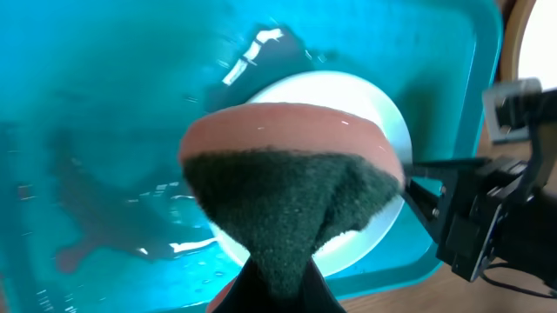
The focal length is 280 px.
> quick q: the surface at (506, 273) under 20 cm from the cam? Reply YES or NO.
NO
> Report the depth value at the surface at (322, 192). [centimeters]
Maybe 7.3 cm.
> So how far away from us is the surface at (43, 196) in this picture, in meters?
It's 0.198 m away.
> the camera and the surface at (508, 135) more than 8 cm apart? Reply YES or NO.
YES
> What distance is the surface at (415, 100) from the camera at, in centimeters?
Estimated at 26.9 cm.
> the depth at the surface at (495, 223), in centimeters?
18.6 cm.
